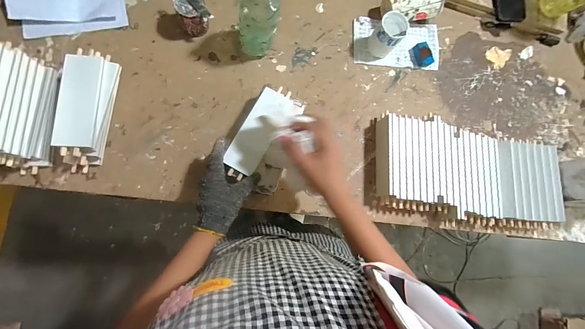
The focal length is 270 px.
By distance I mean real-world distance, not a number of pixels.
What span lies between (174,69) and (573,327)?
257.3cm

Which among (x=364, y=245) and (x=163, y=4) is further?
(x=163, y=4)

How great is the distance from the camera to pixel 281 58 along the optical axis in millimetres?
649

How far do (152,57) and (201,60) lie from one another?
0.350 feet

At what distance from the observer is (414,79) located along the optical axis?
70.0 cm

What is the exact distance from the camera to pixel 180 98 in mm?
593

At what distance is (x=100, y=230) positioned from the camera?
1263mm

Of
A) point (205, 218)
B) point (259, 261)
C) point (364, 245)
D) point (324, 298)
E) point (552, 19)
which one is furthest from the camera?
point (552, 19)

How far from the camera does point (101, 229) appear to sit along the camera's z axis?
1.265 metres

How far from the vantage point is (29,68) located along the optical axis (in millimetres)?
478

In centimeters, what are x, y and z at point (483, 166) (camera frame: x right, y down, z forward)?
(42.8, 0.5, 61.6)

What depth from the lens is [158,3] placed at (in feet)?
2.020

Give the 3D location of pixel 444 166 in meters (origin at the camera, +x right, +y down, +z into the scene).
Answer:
(0.332, 0.003, 0.598)

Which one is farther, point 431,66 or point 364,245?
point 431,66

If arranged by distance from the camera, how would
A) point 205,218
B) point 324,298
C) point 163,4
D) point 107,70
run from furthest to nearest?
1. point 163,4
2. point 107,70
3. point 205,218
4. point 324,298

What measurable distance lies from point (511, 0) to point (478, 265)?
1391mm

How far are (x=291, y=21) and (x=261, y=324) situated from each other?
0.647m

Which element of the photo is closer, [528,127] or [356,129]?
[356,129]

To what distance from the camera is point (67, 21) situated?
0.573m

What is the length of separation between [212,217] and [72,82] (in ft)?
1.173

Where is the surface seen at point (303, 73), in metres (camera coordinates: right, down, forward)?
(0.025, -0.220, 0.653)

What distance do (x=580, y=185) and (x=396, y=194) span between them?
447mm

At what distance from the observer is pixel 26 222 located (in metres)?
1.240
